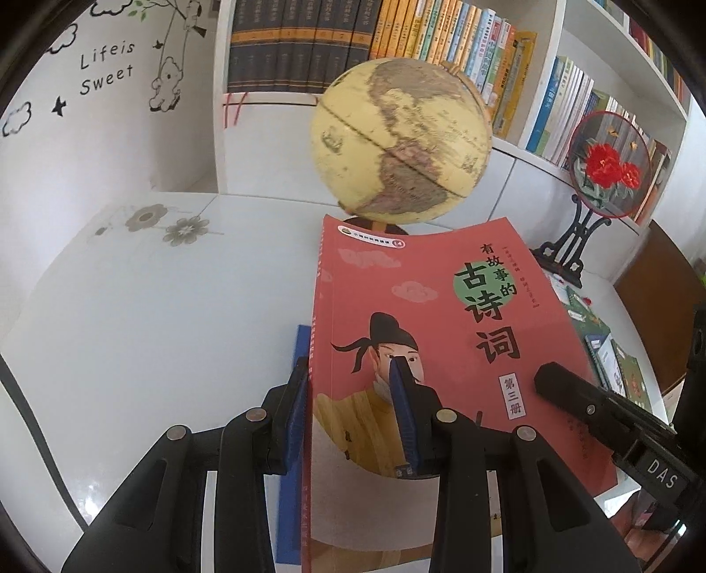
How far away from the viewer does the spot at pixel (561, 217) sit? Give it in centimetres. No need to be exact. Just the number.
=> 41
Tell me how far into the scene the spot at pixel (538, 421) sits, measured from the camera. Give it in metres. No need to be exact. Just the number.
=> 0.11
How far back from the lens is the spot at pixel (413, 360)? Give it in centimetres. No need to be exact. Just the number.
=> 14
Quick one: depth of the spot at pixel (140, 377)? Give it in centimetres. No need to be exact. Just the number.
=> 20
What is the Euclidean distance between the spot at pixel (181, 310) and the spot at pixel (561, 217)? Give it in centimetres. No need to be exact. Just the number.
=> 65
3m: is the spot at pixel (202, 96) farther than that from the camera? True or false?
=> False.
